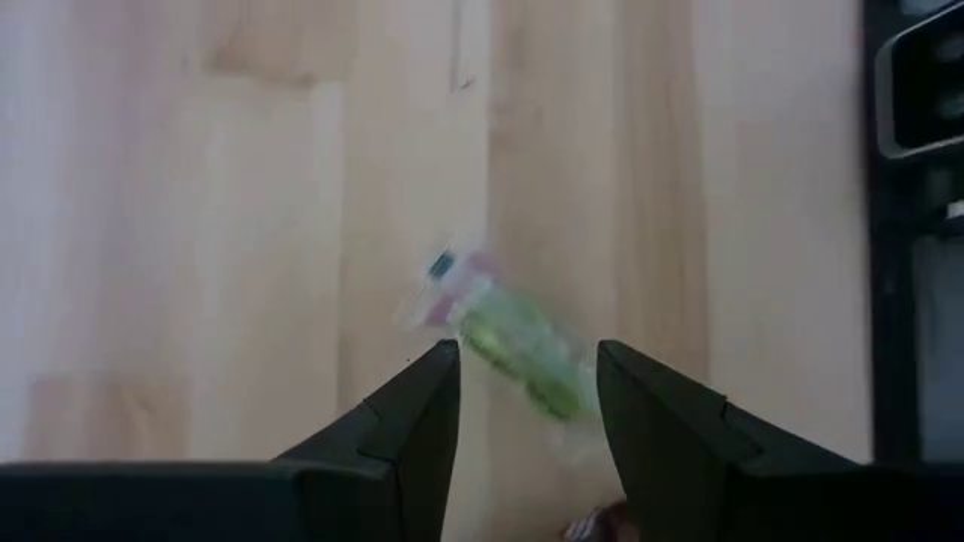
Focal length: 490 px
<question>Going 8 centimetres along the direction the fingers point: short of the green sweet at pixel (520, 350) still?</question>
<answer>no</answer>
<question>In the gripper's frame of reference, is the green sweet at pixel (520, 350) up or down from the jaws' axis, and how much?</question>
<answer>down 2.0 centimetres</answer>
